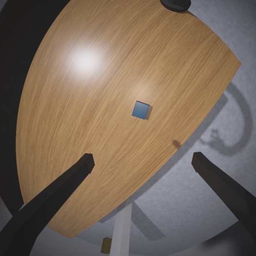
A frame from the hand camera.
What depth does the camera see the block at column 140, row 110 at (meters)? Answer in JSON. -> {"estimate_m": 0.297}
Which has more distance from the camera: the spot at column 104, row 46 or the spot at column 252, row 95? Answer in JSON. -> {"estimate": "spot at column 252, row 95"}
camera distance: the spot at column 151, row 62 less than the spot at column 228, row 125? Answer in JSON. -> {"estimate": true}
Tell me the distance between the camera and the spot at column 186, row 134. (in meters) Answer in JSON. -> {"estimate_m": 0.322}
Please report the distance between the lens and the spot at column 201, row 134. (in meters) Answer in JSON. -> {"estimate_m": 1.049}
What's the camera depth reading for the spot at column 115, row 96 (meters)? Answer in JSON. -> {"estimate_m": 0.310}
how far between the spot at column 115, row 96 and the block at column 140, row 110
(in meters) Answer in JSON. -> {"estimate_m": 0.075}
